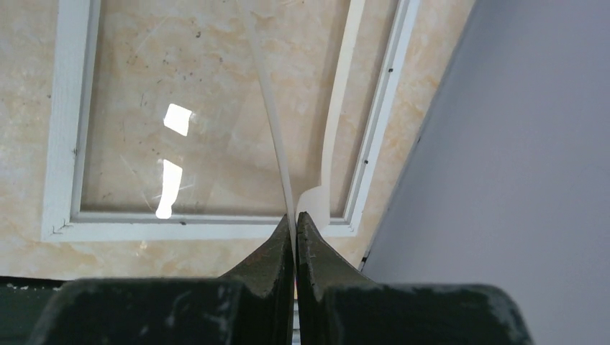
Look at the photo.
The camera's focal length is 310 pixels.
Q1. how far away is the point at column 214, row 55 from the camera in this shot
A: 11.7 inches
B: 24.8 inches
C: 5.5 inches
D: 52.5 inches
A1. A

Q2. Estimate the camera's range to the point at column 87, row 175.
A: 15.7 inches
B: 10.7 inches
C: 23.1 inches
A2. B

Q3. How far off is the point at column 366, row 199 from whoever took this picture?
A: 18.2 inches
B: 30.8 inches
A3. A

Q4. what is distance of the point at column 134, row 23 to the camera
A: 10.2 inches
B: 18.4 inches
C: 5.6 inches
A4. A

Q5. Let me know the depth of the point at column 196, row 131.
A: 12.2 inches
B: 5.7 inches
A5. A

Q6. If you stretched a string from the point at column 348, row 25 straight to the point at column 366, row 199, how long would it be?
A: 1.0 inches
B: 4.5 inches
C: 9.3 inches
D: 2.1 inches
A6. C

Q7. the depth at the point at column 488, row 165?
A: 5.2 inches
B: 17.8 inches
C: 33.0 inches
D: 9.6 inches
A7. B

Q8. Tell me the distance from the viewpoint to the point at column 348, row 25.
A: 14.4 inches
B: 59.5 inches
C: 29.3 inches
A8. A

